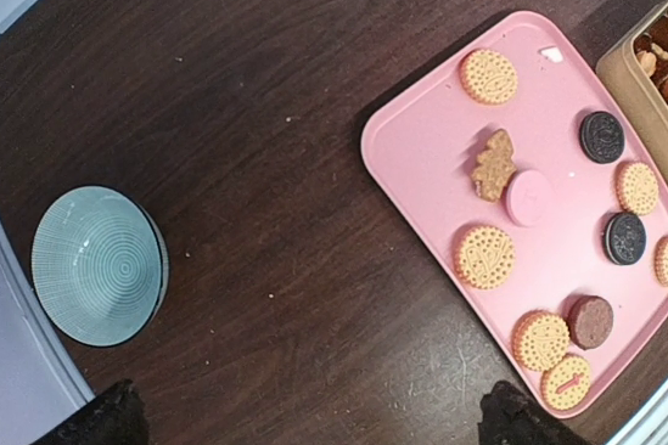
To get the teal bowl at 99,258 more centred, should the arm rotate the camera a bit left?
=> yes
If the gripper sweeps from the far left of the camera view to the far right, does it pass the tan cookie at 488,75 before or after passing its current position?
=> after
